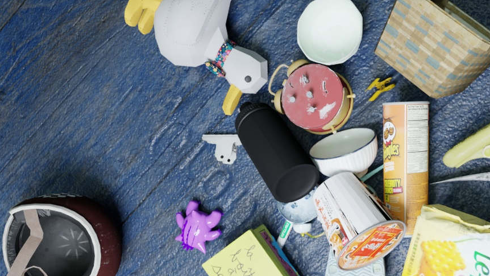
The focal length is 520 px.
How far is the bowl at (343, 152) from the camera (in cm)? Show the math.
Edge pixels: (309, 152), (377, 152)
Actual size across the view ≈ 11.6 cm
Size in pixels = 377 − 309 = 68 px
Distance = focal length × actual size / size in pixels = 520 × 11.6 / 68 = 88.7 cm
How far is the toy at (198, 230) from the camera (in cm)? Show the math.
Edge pixels: (197, 200), (197, 249)
Actual size across the view ≈ 9.4 cm
Size in pixels = 249 − 200 = 49 px
Distance = focal length × actual size / size in pixels = 520 × 9.4 / 49 = 99.8 cm
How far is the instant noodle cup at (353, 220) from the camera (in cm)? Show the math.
Edge pixels: (339, 172), (376, 260)
Actual size across the view ≈ 15.3 cm
Size in pixels = √((376 − 339)² + (260 − 172)²) = 95 px
Distance = focal length × actual size / size in pixels = 520 × 15.3 / 95 = 83.7 cm
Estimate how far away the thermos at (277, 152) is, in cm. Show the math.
Edge pixels: (246, 102), (304, 196)
Actual size across the view ≈ 19.3 cm
Size in pixels = √((304 − 246)² + (196 − 102)²) = 110 px
Distance = focal length × actual size / size in pixels = 520 × 19.3 / 110 = 91.2 cm
